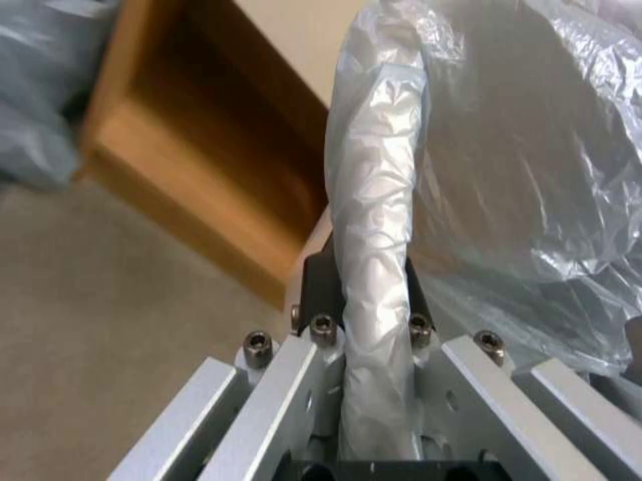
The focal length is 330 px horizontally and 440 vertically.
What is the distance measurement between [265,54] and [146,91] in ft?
0.785

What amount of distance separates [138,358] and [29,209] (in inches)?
6.61

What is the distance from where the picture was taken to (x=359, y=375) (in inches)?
3.67

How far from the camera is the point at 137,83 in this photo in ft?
1.414

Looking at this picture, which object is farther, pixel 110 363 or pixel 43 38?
pixel 110 363

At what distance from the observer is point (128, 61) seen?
1.118ft

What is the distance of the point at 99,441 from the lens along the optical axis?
325mm

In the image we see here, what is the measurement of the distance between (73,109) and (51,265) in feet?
0.456

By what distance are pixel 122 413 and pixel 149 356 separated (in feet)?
0.175

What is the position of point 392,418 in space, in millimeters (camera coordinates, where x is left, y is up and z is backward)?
(-20, -38, -92)

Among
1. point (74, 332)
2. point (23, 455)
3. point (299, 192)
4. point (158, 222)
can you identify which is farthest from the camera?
point (299, 192)

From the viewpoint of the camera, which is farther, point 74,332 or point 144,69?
point 144,69

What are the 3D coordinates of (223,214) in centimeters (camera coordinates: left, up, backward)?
(13.8, 2.7, -46.0)

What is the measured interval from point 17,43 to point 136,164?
0.416 feet

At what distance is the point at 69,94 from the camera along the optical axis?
0.360 metres

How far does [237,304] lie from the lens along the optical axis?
1.639 ft

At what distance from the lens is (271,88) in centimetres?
63.4

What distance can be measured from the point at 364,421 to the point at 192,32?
59.6 cm

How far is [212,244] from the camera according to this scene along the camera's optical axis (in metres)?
0.460

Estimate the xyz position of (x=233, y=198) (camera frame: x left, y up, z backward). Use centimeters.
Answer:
(13.1, 4.6, -48.3)

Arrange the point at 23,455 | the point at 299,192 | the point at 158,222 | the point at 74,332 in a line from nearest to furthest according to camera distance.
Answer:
1. the point at 23,455
2. the point at 74,332
3. the point at 158,222
4. the point at 299,192

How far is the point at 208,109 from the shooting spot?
1.685 feet

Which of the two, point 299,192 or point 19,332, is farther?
point 299,192
